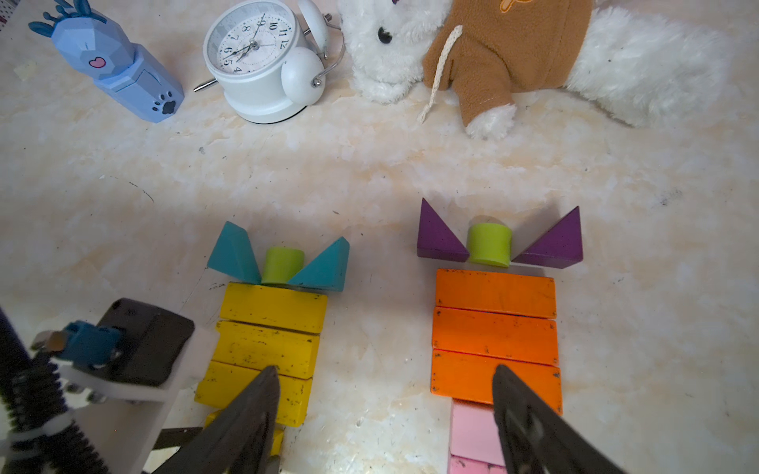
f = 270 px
<question>The alarm clock at (262, 58) — left of the gripper or not?</question>
<answer>yes</answer>
<question>Which way should you move, and how far in each direction, so you point directly at the teddy bear (metres)? Round it. Reply in plain English.</question>
<answer>0.20m right and 0.11m up to line up with the teddy bear.</answer>
<question>Quick one: fingertip distance to the blue figurine (metres)? Round it. Reply in plain English.</question>
<answer>Something like 0.38m.</answer>
<question>Tell me how far the end effector's fingertips are from the yellow block at (283, 308). (in metres) Round it. Reply in plain English.</question>
<answer>0.16m.</answer>
